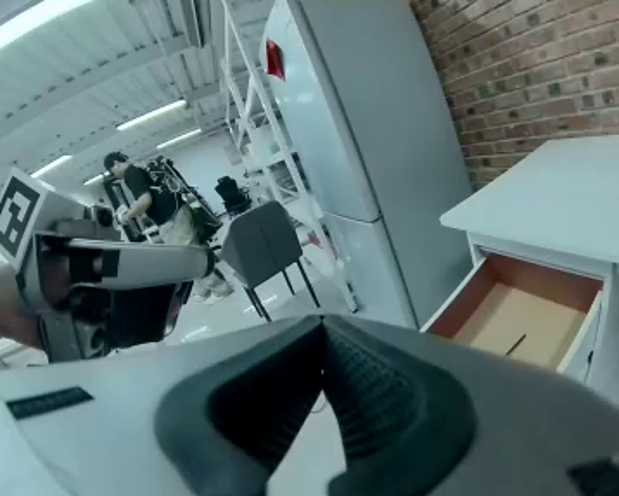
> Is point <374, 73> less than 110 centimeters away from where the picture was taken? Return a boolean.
true
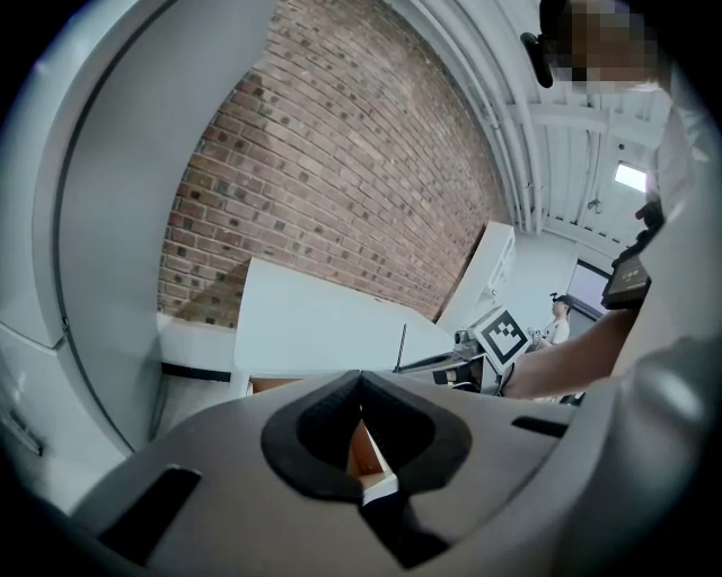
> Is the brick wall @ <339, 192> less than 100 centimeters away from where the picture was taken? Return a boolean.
true
